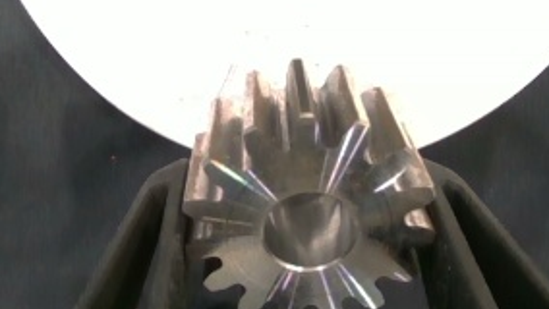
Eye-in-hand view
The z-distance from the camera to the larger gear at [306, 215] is 10.3 cm.
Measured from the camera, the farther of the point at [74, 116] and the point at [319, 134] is the point at [74, 116].
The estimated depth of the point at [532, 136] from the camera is 15.9 cm.
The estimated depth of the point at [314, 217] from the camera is 10.3 cm.
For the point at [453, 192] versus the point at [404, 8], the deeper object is the point at [404, 8].
